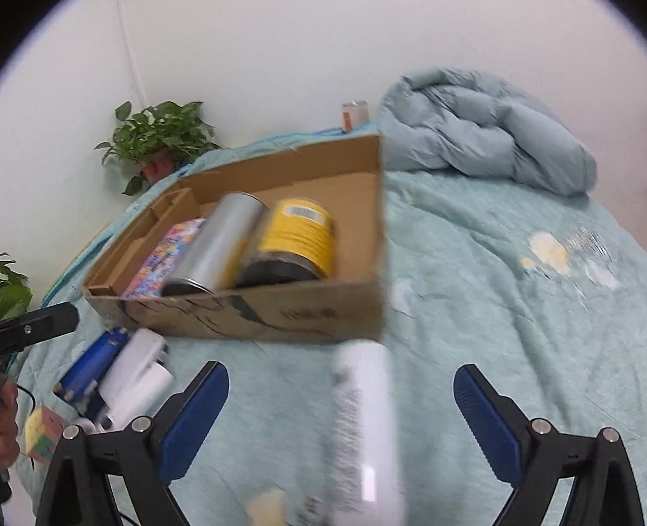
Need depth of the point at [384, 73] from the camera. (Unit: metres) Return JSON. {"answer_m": 0.801}
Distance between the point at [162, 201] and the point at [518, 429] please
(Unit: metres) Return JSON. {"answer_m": 0.624}
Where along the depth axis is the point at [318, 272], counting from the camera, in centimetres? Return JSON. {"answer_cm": 23.9}
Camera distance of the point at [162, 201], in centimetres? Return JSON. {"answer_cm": 51.2}
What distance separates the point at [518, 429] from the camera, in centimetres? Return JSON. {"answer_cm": 5.4}
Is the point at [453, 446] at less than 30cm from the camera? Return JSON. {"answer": true}
